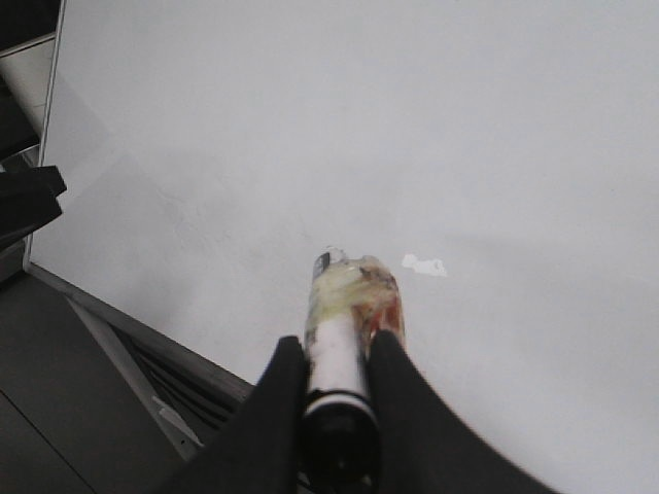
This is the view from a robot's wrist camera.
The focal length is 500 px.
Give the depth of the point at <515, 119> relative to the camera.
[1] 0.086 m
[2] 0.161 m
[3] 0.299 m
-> 3
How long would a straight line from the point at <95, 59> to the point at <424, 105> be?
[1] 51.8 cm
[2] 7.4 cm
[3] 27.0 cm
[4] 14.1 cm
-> 1
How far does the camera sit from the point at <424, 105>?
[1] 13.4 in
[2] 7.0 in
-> 1
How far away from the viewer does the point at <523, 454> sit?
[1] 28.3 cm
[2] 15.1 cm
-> 1
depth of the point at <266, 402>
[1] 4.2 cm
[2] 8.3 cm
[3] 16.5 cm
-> 2
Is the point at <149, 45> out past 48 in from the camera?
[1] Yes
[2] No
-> 2
